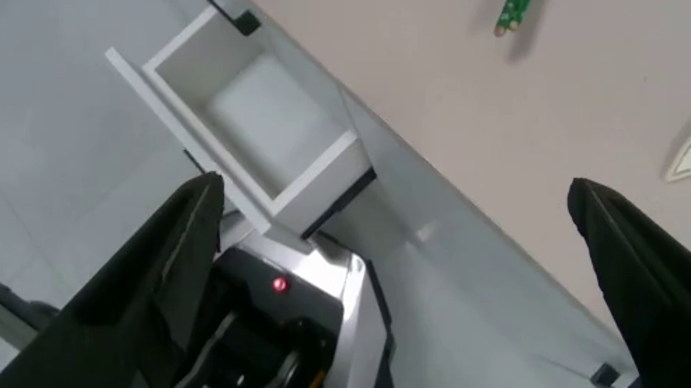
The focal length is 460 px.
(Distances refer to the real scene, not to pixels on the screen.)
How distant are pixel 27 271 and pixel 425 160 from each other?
1342 millimetres

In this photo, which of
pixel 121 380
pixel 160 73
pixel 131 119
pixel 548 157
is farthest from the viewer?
pixel 131 119

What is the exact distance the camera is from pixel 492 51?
340 mm

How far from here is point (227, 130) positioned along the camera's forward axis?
0.799 meters

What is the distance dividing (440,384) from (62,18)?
1451mm

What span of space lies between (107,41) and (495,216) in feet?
4.501

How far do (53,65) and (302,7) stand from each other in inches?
51.32

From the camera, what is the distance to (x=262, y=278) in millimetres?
936

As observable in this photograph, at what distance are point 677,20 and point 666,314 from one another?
1.158ft

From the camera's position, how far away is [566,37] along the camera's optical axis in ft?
1.110

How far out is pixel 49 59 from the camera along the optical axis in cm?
137.2

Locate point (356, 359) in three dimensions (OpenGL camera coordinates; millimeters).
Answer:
(21, -302, -830)

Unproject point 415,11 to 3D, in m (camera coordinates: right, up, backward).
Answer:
(0.055, 0.141, -0.356)

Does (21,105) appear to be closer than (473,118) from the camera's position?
No

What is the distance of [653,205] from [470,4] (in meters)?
0.197

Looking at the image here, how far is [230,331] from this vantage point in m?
0.942

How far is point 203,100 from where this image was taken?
791mm

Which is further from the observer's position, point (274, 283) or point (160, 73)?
point (274, 283)

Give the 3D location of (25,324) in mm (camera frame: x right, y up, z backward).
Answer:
(-244, -100, -359)

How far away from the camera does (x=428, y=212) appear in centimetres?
62.3

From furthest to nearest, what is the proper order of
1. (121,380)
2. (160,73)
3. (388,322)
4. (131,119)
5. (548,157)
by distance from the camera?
(131,119) → (388,322) → (160,73) → (548,157) → (121,380)

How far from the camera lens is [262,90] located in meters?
0.805
